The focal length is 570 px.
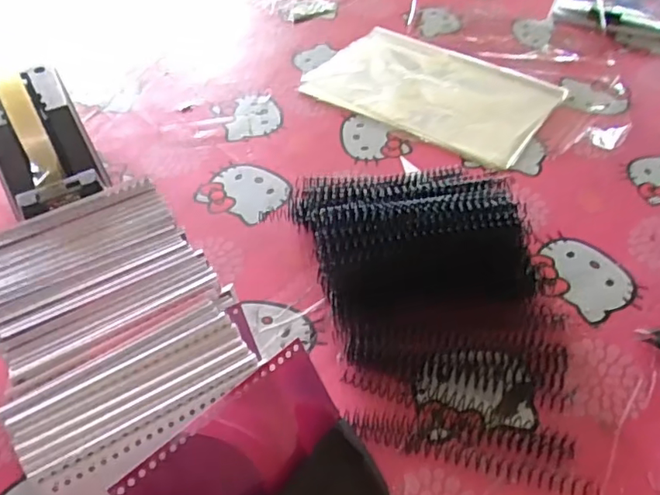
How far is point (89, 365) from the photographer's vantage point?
33.5 cm

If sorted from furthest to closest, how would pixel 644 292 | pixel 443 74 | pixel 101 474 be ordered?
pixel 443 74 > pixel 644 292 > pixel 101 474

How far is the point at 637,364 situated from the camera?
408 mm

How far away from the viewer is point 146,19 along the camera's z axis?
2.670 ft

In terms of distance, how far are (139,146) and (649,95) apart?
559 mm

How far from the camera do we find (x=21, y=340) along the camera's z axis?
0.342 m

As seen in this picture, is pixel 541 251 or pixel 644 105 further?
pixel 644 105

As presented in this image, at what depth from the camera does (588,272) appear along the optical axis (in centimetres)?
46.6

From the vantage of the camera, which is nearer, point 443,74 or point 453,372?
point 453,372

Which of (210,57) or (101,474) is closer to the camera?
(101,474)

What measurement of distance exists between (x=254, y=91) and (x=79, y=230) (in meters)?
0.320

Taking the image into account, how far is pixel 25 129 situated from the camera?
0.434 meters

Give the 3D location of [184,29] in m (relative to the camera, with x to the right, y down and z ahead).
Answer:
(-0.197, -0.294, 0.772)

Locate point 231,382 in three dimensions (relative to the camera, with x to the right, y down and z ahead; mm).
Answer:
(-57, 78, 332)

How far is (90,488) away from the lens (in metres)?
0.301

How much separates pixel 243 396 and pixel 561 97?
0.497m

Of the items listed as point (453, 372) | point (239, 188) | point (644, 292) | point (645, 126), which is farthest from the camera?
point (645, 126)

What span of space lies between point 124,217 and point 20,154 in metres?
0.104

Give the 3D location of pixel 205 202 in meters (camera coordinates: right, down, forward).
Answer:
(-0.115, -0.041, 0.527)

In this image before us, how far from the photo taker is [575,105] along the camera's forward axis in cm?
63.4

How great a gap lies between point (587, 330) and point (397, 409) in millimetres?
162

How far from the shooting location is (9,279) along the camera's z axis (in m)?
0.369

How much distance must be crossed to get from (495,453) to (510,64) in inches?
20.02
